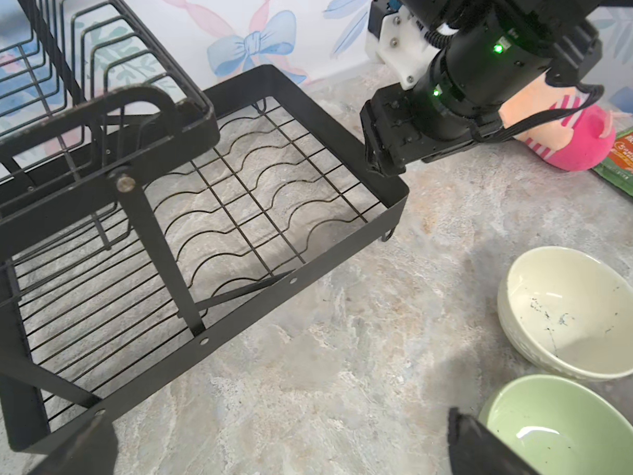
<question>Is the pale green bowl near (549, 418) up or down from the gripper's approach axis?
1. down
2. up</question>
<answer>1</answer>
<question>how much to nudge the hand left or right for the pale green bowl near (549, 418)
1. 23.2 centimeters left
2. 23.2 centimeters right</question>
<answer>2</answer>
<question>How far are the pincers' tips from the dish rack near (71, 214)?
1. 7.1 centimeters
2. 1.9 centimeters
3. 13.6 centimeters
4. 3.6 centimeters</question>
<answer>3</answer>
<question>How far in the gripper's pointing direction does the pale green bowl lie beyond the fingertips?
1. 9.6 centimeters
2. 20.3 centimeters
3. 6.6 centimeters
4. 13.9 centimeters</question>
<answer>4</answer>
